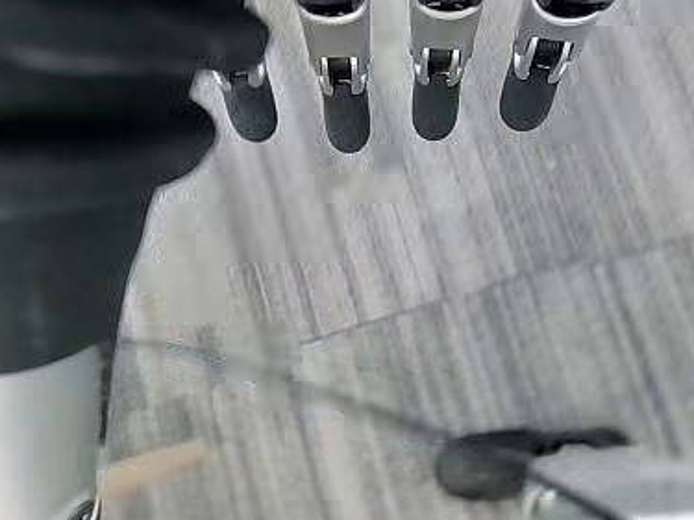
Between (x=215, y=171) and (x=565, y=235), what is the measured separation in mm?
382

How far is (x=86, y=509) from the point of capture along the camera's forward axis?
85 mm

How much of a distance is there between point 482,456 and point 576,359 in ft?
0.440

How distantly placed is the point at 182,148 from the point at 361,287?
549 mm

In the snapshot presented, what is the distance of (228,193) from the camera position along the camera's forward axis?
2.086 feet

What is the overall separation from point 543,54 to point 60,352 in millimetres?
140

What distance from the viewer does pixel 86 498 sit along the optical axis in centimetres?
8.3

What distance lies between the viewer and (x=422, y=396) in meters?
0.593

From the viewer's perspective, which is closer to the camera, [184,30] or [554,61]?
[184,30]

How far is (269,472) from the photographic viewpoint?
595mm

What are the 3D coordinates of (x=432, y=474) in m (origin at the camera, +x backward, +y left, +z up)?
(-0.582, -0.084, -0.215)

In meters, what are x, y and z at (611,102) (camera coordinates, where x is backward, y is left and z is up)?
(-0.631, -0.281, 0.168)

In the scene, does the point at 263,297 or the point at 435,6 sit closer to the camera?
the point at 435,6

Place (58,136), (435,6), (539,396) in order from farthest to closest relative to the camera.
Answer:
(539,396), (435,6), (58,136)

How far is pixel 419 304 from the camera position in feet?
1.988

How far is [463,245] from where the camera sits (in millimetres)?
613

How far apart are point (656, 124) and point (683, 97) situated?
0.042 metres

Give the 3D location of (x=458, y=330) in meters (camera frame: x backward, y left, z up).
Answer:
(-0.600, -0.113, -0.073)

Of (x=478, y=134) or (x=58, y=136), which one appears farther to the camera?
(x=478, y=134)

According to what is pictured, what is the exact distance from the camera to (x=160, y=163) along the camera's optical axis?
62mm

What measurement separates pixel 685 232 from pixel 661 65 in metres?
0.181

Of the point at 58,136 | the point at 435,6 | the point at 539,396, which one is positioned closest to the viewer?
the point at 58,136

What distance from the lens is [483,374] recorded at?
1.939 ft
